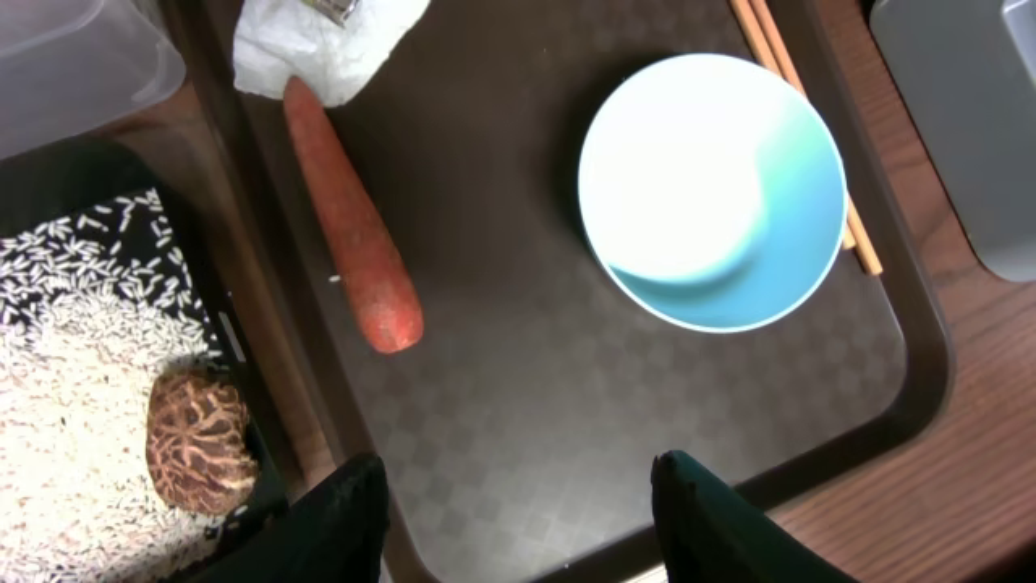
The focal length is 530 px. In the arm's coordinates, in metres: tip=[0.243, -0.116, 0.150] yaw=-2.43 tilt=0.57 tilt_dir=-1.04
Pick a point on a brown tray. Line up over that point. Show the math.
Brown tray: pixel (515, 418)
Spot straight below the gripper: (480, 396)
Error right in the picture ≈ 0.017 m
Error up in the picture ≈ -0.011 m
Picture right, in the arm's axes = (cos(yaw), sin(yaw)) = (cos(-2.43), sin(-2.43)) = (-0.757, -0.653)
Picture up, in the arm's axes = (-sin(yaw), cos(yaw)) = (0.653, -0.757)
Move = error right × picture right + error up × picture up = 0.017 × (-0.757, -0.653) + (-0.011) × (0.653, -0.757) = (-0.020, -0.003) m
Goal = tip + move = (0.243, -0.116) + (-0.020, -0.003) = (0.223, -0.119) m
Length of the move = √((-0.020)² + (-0.003)²) = 0.02022 m
Lined up before moving (within 0.02 m)? 0.02022 ≥ 0.02, so no
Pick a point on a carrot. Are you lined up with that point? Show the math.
Carrot: pixel (368, 261)
Spot straight below the gripper: (480, 396)
Error right in the picture ≈ -0.050 m
Error up in the picture ≈ 0.059 m
Picture right, in the arm's axes = (cos(yaw), sin(yaw)) = (cos(-2.43), sin(-2.43)) = (-0.757, -0.653)
Picture up, in the arm's axes = (-sin(yaw), cos(yaw)) = (0.653, -0.757)
Move = error right × picture right + error up × picture up = -0.050 × (-0.757, -0.653) + 0.059 × (0.653, -0.757) = (0.076, -0.012) m
Goal = tip + move = (0.243, -0.116) + (0.076, -0.012) = (0.319, -0.128) m
Length of the move = √(0.076² + (-0.012)²) = 0.077 m
Lined up (within 0.02 m)? 0.077 ≥ 0.02, so no
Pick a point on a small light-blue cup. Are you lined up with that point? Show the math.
Small light-blue cup: pixel (653, 148)
Spot straight below the gripper: (480, 396)
Error right in the picture ≈ 0.084 m
Error up in the picture ≈ 0.124 m
Picture right, in the arm's axes = (cos(yaw), sin(yaw)) = (cos(-2.43), sin(-2.43)) = (-0.757, -0.653)
Picture up, in the arm's axes = (-sin(yaw), cos(yaw)) = (0.653, -0.757)
Move = error right × picture right + error up × picture up = 0.084 × (-0.757, -0.653) + 0.124 × (0.653, -0.757) = (0.017, -0.149) m
Goal = tip + move = (0.243, -0.116) + (0.017, -0.149) = (0.260, -0.265) m
Length of the move = √(0.017² + (-0.149)²) = 0.150 m
Lined up (within 0.02 m)? 0.150 ≥ 0.02, so no
